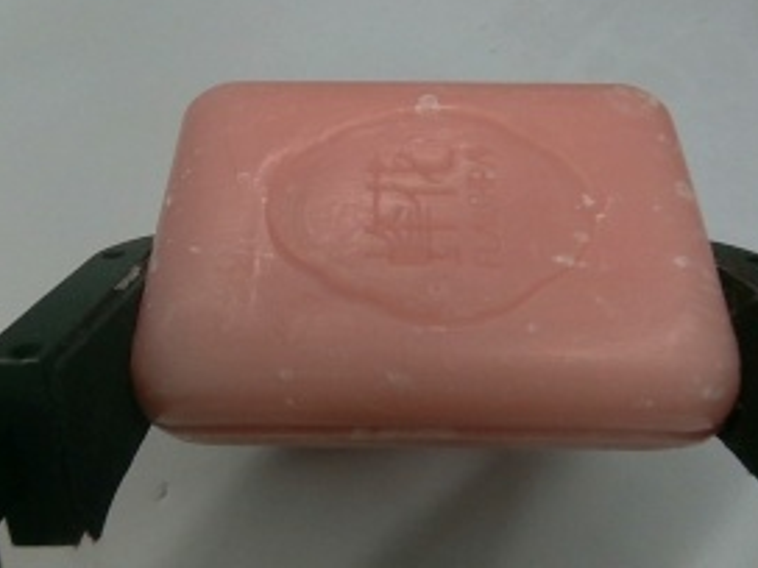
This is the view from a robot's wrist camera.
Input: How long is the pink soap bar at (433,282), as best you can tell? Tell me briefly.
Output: close to 7.0cm
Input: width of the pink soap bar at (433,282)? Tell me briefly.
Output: 4.9cm
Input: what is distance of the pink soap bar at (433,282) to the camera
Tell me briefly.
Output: Around 7.3cm.
